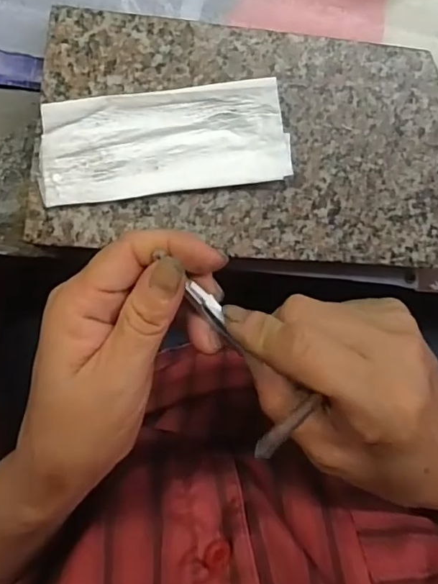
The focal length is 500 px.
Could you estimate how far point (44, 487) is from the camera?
0.806 ft

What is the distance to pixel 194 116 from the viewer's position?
0.879 ft

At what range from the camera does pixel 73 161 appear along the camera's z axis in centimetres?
26.8

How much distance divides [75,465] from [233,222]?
0.136 meters

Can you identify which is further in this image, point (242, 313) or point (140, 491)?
point (140, 491)

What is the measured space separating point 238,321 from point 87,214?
108 mm

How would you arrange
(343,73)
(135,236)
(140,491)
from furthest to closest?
(140,491) → (343,73) → (135,236)

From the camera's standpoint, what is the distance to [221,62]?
0.264 m

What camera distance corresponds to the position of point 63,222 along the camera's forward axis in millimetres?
278

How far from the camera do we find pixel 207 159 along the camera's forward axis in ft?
0.894

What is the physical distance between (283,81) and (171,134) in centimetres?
7.3

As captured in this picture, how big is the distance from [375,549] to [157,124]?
23.7 centimetres

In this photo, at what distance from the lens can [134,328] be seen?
0.229 metres

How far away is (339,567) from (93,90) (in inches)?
10.50

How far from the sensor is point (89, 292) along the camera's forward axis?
0.746 feet

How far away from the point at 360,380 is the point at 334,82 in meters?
0.167

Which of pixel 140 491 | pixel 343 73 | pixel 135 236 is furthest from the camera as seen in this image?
pixel 140 491

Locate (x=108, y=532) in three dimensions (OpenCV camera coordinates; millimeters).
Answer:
(-53, 106, 286)

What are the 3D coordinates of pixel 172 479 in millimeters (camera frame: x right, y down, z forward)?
(-24, 91, 310)

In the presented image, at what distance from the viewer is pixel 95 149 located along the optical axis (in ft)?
0.881

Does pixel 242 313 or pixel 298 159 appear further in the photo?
pixel 298 159

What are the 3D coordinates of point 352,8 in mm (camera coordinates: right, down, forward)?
(87, -182, 288)
